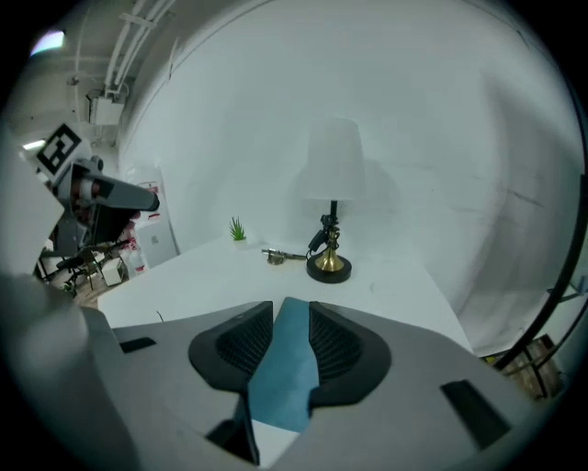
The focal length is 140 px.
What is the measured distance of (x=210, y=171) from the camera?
60.6cm

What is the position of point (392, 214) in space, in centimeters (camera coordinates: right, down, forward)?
(30.4, -5.7, 37.1)

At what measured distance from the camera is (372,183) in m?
0.370

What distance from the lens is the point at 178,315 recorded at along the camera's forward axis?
0.227m

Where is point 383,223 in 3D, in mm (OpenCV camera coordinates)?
(282, -32, 390)

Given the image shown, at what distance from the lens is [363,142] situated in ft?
1.123

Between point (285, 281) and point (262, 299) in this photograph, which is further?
point (285, 281)

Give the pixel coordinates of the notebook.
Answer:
(283, 373)

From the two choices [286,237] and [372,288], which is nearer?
[372,288]

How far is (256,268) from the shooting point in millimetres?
420

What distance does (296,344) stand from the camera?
18.7cm

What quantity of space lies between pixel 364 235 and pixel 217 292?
46.3 cm

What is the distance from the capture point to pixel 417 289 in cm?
27.9

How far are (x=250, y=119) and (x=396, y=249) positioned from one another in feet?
2.368

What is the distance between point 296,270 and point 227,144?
0.600 meters

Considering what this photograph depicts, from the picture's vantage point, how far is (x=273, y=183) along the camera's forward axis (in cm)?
49.5

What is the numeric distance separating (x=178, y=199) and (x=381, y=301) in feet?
4.017

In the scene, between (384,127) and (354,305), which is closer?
(354,305)
